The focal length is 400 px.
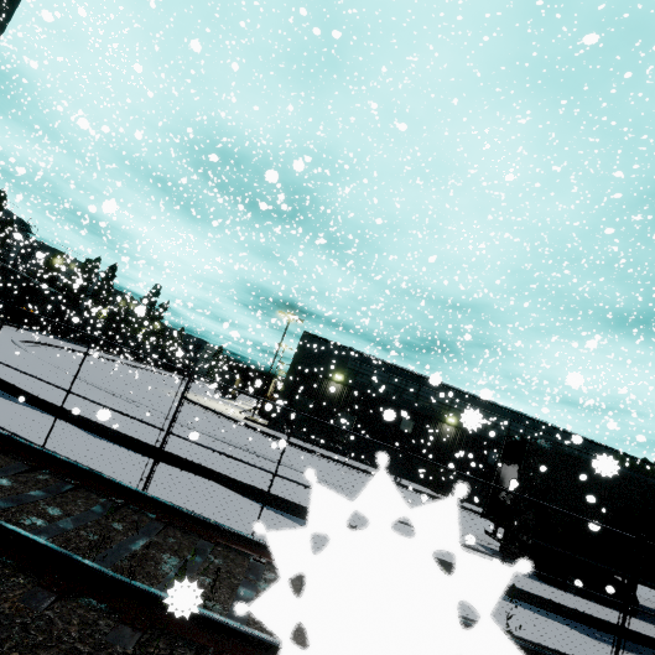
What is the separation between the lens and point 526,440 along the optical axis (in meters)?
12.5

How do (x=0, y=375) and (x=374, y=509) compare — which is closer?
(x=374, y=509)

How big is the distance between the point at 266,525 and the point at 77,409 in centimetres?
583

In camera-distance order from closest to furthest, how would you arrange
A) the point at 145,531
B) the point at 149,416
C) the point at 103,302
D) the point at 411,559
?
1. the point at 411,559
2. the point at 145,531
3. the point at 149,416
4. the point at 103,302

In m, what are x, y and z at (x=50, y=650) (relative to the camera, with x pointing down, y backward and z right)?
(2.11, -2.37, -1.80)

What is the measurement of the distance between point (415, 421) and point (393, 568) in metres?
32.0

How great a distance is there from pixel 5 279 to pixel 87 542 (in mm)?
40474

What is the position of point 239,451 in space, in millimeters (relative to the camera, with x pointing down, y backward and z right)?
(4305, -13164, -3012)

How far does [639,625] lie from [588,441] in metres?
25.9

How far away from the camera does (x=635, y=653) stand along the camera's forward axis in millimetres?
8936

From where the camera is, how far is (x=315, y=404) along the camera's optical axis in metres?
29.9

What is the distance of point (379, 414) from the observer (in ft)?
99.7

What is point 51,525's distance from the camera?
3.86 meters

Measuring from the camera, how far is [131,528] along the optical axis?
4502mm

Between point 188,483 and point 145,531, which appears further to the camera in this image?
point 188,483

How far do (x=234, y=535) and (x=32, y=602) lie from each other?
261 centimetres

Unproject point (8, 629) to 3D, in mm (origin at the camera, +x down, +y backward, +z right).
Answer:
(2003, -2400, -2106)

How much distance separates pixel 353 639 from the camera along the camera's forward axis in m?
0.21

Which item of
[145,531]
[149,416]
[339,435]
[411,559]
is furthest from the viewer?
[339,435]

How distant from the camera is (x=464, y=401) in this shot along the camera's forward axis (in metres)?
31.4

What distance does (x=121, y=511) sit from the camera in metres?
4.83

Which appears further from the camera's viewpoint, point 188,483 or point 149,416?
point 149,416

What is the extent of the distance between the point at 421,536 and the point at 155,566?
15.4 feet
